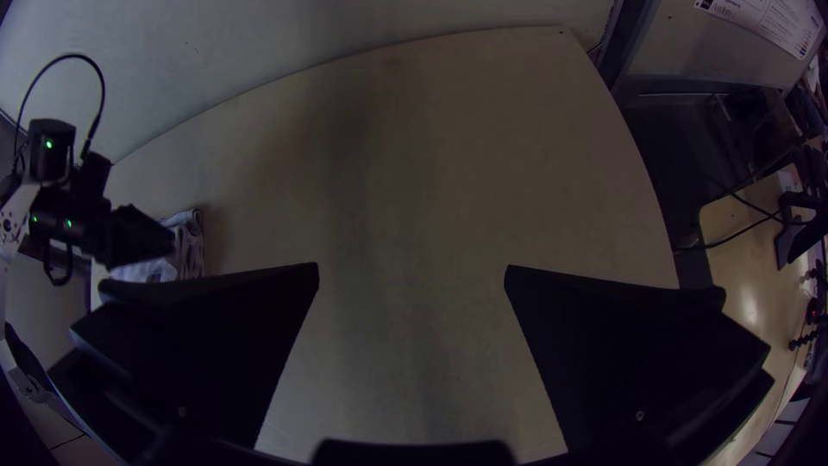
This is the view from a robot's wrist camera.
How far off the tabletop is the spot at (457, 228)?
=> 0.0 centimeters
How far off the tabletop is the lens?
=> 31.0 centimeters
